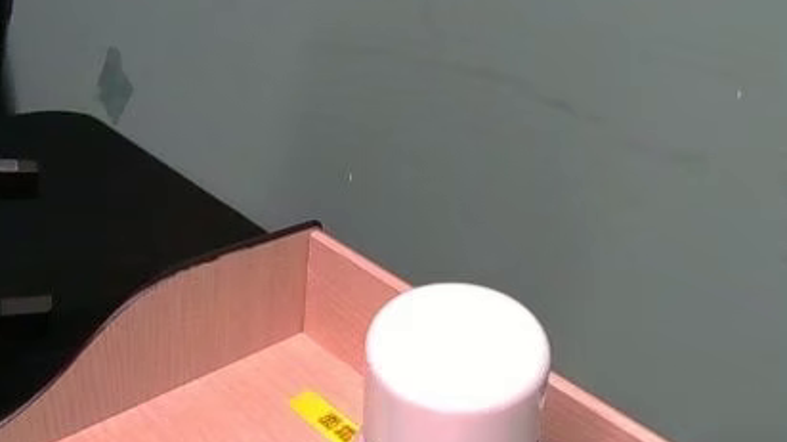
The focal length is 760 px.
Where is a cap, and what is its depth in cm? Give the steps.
Pixel: (457, 353)
Edge pixels: (364, 383), (544, 394)
Size in the image = sqrt((544 - 364)^2 + (394 - 383)^2) = 180 px
Physical size: about 3.1 cm
Depth = focal length * physical size / size in the image = 760 * 3.1 / 180 = 13.1 cm
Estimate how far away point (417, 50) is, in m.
0.455
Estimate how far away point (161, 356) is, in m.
0.294
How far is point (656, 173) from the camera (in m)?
0.370
